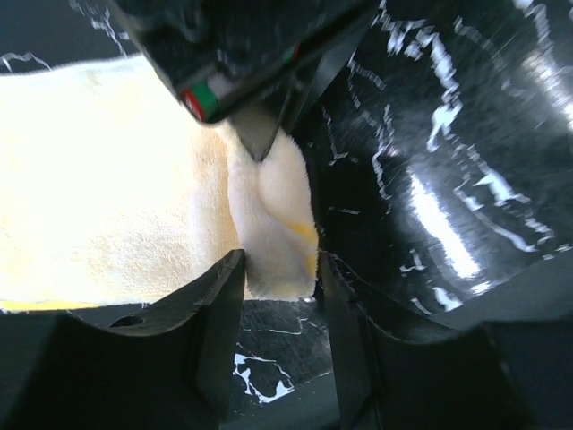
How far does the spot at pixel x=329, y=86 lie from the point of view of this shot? 16.9 cm
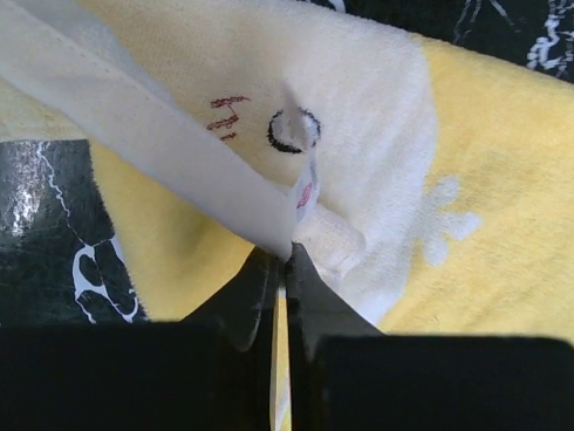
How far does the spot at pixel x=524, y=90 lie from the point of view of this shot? 17.7 cm
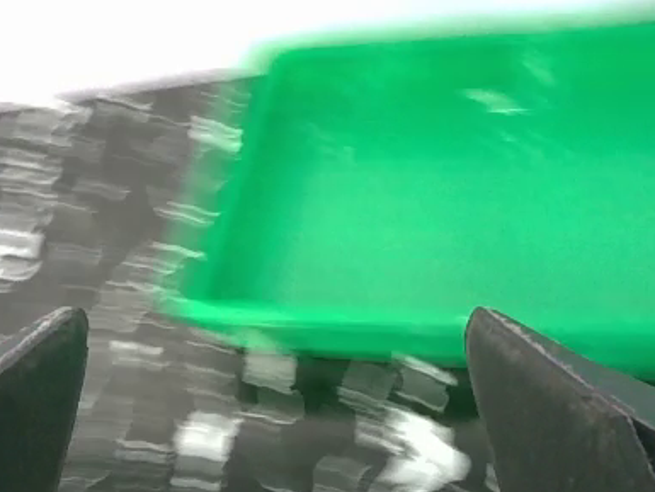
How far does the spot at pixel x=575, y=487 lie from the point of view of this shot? 9.9 cm
